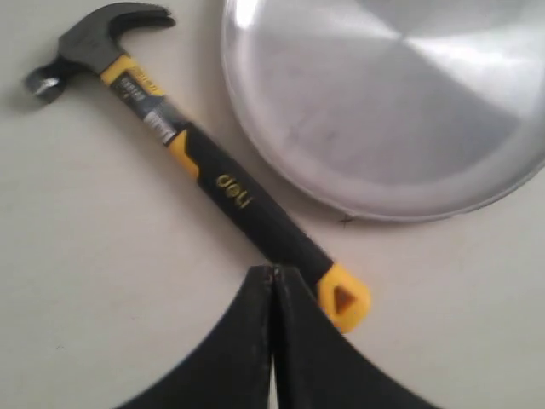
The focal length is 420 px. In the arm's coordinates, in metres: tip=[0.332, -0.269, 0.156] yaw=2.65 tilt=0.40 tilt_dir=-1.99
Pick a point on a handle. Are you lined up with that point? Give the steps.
Handle: pixel (214, 175)
Going straight down, the gripper lands at: (280, 245)
Gap right in the image ≈ -0.043 m
Gap up in the image ≈ 0.045 m
Image right, in the arm's axes = (cos(yaw), sin(yaw)) = (cos(2.65), sin(2.65)) = (-0.882, 0.472)
Image up, in the arm's axes = (-sin(yaw), cos(yaw)) = (-0.472, -0.882)
Move = gap right * image right + gap up * image up = -0.043 * (-0.882, 0.472) + 0.045 * (-0.472, -0.882) = (0.017, -0.060) m
Goal = tip + move = (0.332, -0.269) + (0.017, -0.060) = (0.349, -0.329) m
Distance to move = sqrt(0.017^2 + (-0.060)^2) = 0.062 m
Lined up (within 0.02 m)? 0.062 >= 0.02, so no
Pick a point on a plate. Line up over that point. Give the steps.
Plate: pixel (383, 102)
Going straight down, the gripper lands at: (280, 245)
Gap right in the image ≈ 0.072 m
Gap up in the image ≈ 0.097 m
Image right, in the arm's axes = (cos(yaw), sin(yaw)) = (cos(2.65), sin(2.65)) = (-0.882, 0.472)
Image up, in the arm's axes = (-sin(yaw), cos(yaw)) = (-0.472, -0.882)
Move = gap right * image right + gap up * image up = 0.072 * (-0.882, 0.472) + 0.097 * (-0.472, -0.882) = (-0.109, -0.052) m
Goal = tip + move = (0.332, -0.269) + (-0.109, -0.052) = (0.223, -0.321) m
Distance to move = sqrt((-0.109)^2 + (-0.052)^2) = 0.121 m
Already lined up (within 0.02 m)? 0.121 >= 0.02, so no
